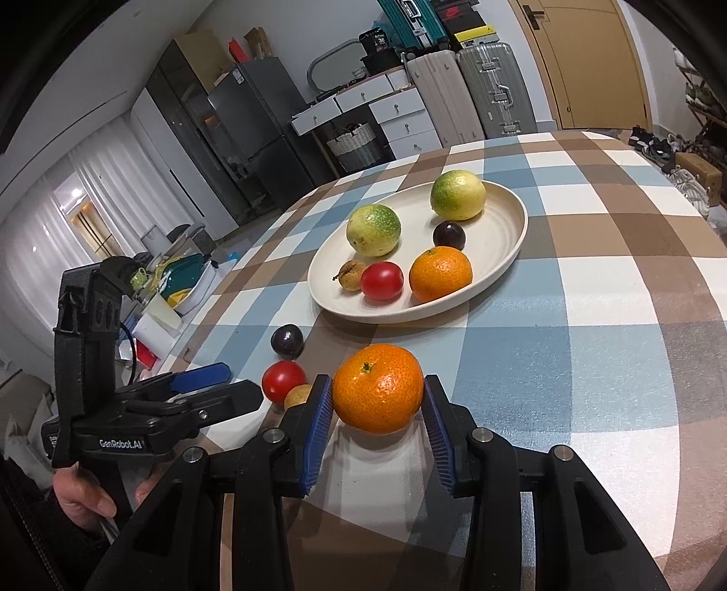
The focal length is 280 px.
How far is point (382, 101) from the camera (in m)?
1.436
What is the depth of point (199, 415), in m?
0.116
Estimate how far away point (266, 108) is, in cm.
160.4
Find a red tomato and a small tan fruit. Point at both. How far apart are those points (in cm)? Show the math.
Red tomato: pixel (382, 280), depth ≈ 19.8 cm
Small tan fruit: pixel (349, 276), depth ≈ 22.5 cm
Offset across the image ≈ 2.7 cm
Depth offset = 22.5 - 19.8 = 2.7 cm
Total distance = √(offset across the image² + depth offset²) = √(2.7² + 2.7²) = 3.8 cm
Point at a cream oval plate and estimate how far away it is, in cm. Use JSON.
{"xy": [495, 234], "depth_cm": 21.3}
